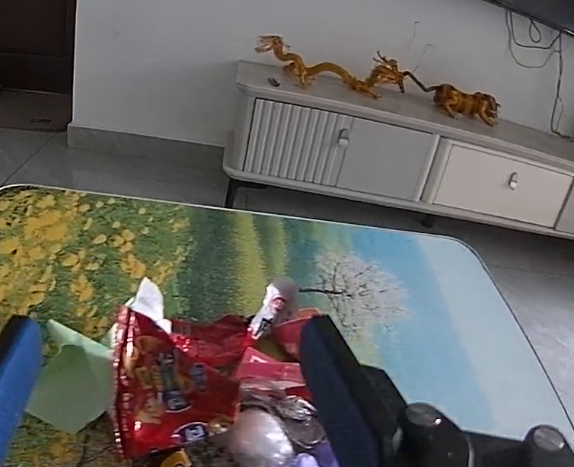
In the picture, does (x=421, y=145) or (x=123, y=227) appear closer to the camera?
(x=123, y=227)

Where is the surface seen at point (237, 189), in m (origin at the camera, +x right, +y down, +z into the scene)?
(-0.161, -0.145, 1.535)

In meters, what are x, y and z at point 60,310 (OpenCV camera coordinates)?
(-0.178, 0.065, 0.339)

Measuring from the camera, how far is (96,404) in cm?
27.7

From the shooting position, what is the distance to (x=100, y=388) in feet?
0.908

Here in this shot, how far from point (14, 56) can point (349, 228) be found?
7.166ft

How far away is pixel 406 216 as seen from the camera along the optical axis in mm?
1669

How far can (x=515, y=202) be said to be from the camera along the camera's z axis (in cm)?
153.0

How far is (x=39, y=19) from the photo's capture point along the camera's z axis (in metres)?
1.857

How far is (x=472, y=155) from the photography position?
1.424 metres

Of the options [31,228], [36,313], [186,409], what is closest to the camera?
[186,409]

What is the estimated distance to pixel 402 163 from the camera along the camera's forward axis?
141.9 cm

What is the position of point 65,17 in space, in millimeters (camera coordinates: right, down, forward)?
(-1010, -1026, 1856)

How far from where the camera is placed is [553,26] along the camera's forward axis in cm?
143.7

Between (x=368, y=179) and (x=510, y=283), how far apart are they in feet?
2.051

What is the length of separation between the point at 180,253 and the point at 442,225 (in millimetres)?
1444

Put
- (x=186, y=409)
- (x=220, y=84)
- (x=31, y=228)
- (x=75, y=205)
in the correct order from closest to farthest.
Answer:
(x=186, y=409)
(x=31, y=228)
(x=75, y=205)
(x=220, y=84)

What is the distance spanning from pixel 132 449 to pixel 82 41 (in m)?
1.585

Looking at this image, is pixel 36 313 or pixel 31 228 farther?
pixel 31 228

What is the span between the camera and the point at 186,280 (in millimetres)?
412

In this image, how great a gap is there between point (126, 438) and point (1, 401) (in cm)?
16.1

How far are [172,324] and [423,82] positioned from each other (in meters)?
1.483

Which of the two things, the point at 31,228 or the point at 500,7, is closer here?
the point at 31,228
